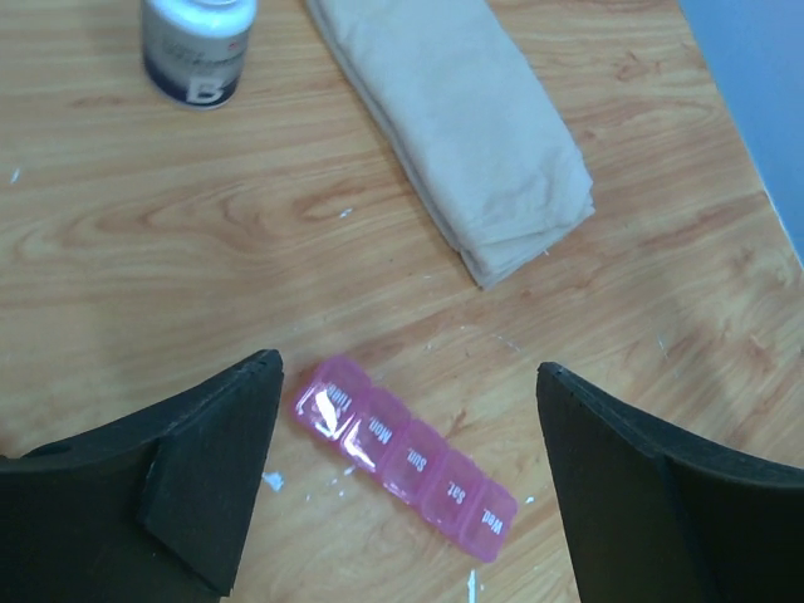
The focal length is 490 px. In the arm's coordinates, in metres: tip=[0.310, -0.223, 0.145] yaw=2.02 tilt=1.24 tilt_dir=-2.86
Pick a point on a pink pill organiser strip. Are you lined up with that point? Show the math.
Pink pill organiser strip: pixel (349, 413)
Spot straight below the gripper: (308, 406)
Error right in the picture: about 0.022 m
Error up in the picture: about -0.003 m
Picture right, in the arm's axes = (cos(yaw), sin(yaw)) = (cos(2.02), sin(2.02)) = (-0.434, 0.901)
Picture up, in the arm's axes = (-sin(yaw), cos(yaw)) = (-0.901, -0.434)
Move = error right * picture right + error up * picture up = 0.022 * (-0.434, 0.901) + (-0.003) * (-0.901, -0.434) = (-0.007, 0.021) m
Target = tip + move = (0.310, -0.223) + (-0.007, 0.021) = (0.303, -0.202) m
Length of the move = sqrt((-0.007)^2 + 0.021^2) = 0.022 m
Lined up (within 0.02 m)? 0.022 >= 0.02, so no
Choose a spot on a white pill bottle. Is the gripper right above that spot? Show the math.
White pill bottle: pixel (194, 38)
Spot straight below the gripper: (308, 406)
Error right in the picture: about -0.081 m
Error up in the picture: about 0.156 m
Picture right, in the arm's axes = (cos(yaw), sin(yaw)) = (cos(2.02), sin(2.02)) = (-0.434, 0.901)
Picture up, in the arm's axes = (-sin(yaw), cos(yaw)) = (-0.901, -0.434)
Move = error right * picture right + error up * picture up = -0.081 * (-0.434, 0.901) + 0.156 * (-0.901, -0.434) = (-0.105, -0.141) m
Target = tip + move = (0.310, -0.223) + (-0.105, -0.141) = (0.205, -0.364) m
Length of the move = sqrt((-0.105)^2 + (-0.141)^2) = 0.176 m
Lined up (within 0.02 m)? 0.176 >= 0.02, so no
